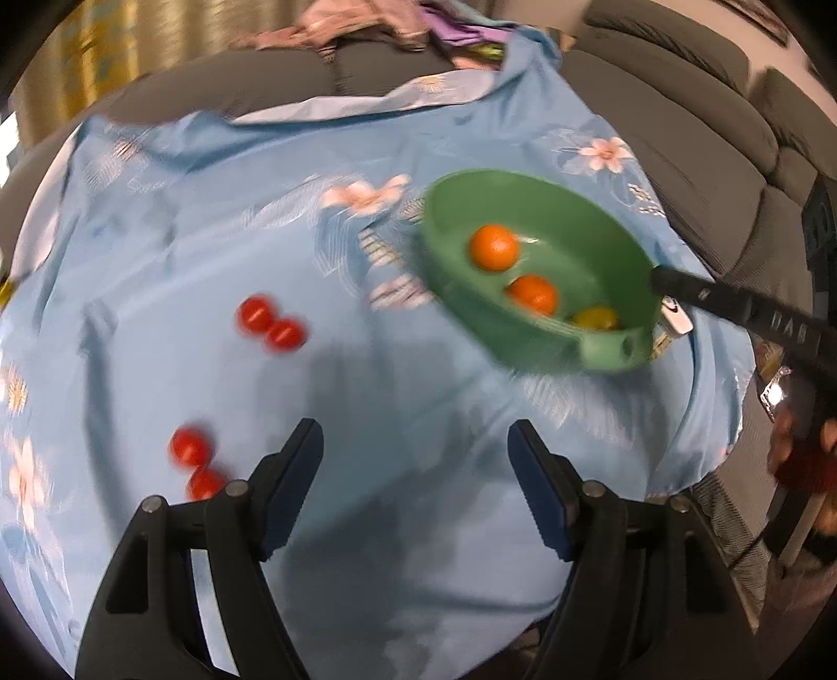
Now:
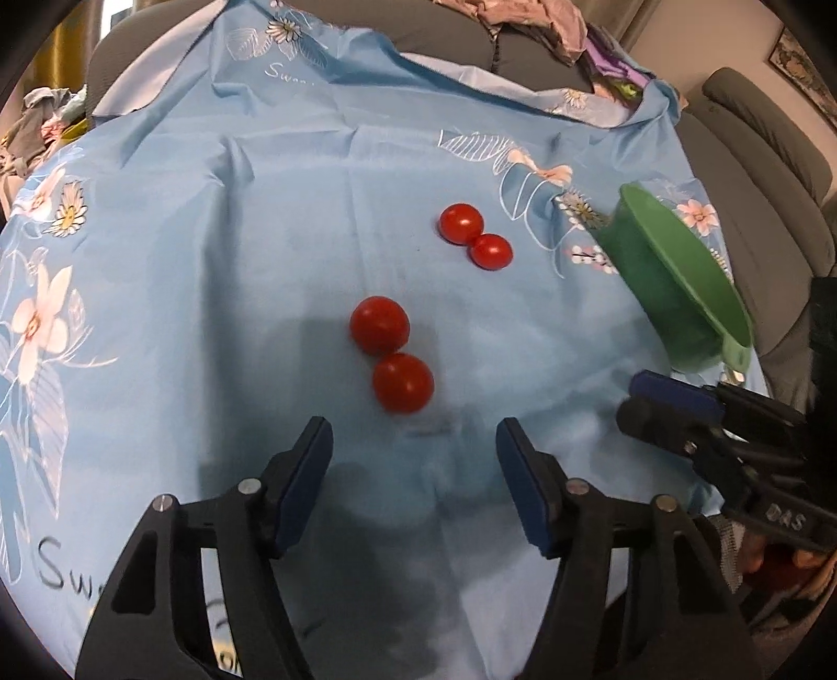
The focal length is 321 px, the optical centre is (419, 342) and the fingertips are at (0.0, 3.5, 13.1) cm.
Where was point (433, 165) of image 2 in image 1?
[242, 252]
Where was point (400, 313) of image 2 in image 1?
[200, 434]
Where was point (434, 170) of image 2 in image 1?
[241, 258]
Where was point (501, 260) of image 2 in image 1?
[296, 340]
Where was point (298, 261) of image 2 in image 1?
[145, 400]
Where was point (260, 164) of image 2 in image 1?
[117, 313]
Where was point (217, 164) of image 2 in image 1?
[82, 336]
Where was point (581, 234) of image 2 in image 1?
[384, 269]
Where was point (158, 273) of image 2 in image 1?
[73, 437]
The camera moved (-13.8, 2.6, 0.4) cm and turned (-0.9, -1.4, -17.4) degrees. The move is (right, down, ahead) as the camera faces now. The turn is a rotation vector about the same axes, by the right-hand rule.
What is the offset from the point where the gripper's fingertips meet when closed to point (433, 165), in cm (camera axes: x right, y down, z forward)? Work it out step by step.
In image 1: (242, 252)
Lens distortion: too large to triangulate
Depth ≈ 26.4 cm
Right of the camera ≈ 1.3 cm
Down from the camera ≈ -16.4 cm
From the fingertips = (right, down, depth) - fingertips = (1.3, -16.4, 26.4) - (0.0, 3.5, 13.1) = (1.3, -19.9, 13.3) cm
Would the fingertips close on that exact spot? no
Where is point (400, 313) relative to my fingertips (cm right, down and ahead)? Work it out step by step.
In image 1: (200, 434)
Lens distortion: too large to triangulate
Depth ≈ 15.6 cm
Right of the camera = (x - centre x) × depth / focal length = (400 - 419) × 15.6 / 321 = -0.9 cm
Down from the camera = (y - centre y) × depth / focal length = (313 - 342) × 15.6 / 321 = -1.4 cm
From the fingertips = (right, down, depth) - fingertips = (-0.9, -1.4, 15.6) - (0.0, 3.5, 13.1) = (-0.9, -4.9, 2.5) cm
Would the fingertips close on that exact spot? no
